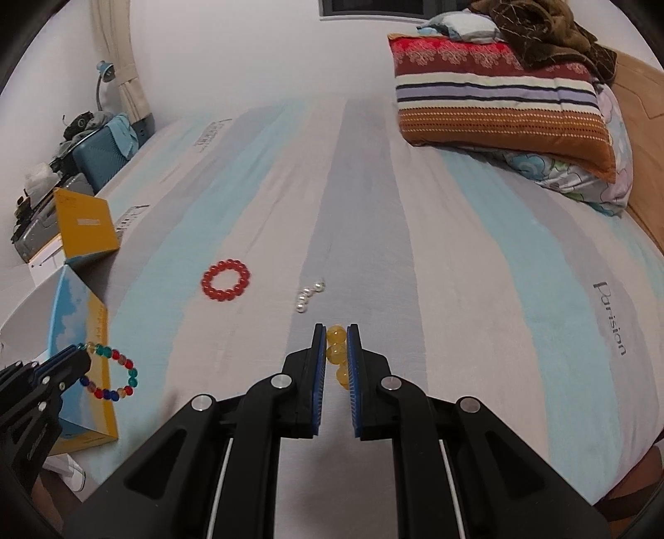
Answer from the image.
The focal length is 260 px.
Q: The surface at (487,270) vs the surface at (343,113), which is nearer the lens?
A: The surface at (487,270).
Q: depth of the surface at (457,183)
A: 50.4 cm.
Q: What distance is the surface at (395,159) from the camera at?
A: 58.6 cm.
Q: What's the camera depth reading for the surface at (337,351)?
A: 12.1 cm.
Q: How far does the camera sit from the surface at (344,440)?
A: 20.0 cm.
